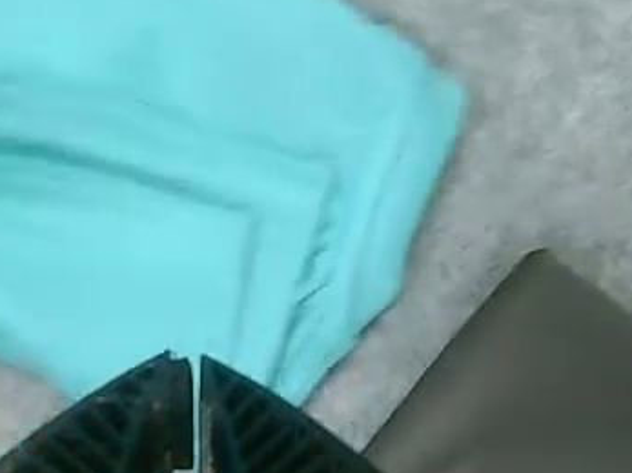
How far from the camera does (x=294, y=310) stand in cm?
24.0

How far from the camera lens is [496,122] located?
0.792ft

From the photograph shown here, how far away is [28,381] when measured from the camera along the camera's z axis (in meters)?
0.230

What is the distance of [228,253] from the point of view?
0.766ft

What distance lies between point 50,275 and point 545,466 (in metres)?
0.154

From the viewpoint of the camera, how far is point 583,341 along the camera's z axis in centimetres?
24.4

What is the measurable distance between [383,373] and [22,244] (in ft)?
0.365

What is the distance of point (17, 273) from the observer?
0.734ft

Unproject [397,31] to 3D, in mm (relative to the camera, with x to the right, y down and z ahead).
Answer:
(22, -56, 232)

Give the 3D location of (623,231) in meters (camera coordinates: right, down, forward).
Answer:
(0.090, -0.001, 0.254)

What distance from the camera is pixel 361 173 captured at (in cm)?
23.7

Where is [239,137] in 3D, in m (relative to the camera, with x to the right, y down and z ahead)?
(-0.021, -0.027, 0.229)

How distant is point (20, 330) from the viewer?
227 millimetres

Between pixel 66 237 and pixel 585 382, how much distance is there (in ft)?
0.506

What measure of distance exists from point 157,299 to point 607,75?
0.466ft

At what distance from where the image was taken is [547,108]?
24.3 cm

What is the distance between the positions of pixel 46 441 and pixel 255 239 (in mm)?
134

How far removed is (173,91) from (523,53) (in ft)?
0.321
